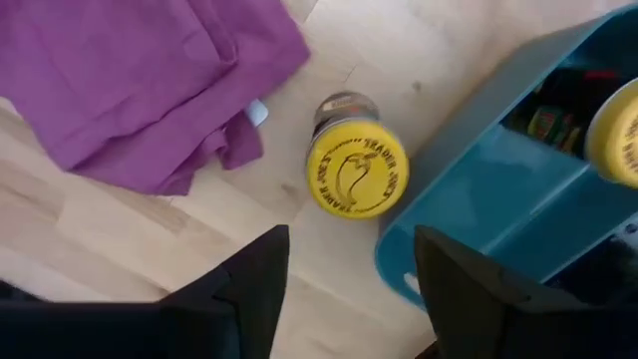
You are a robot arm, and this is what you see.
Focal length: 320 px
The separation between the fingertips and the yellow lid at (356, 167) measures 4.8 centimetres.
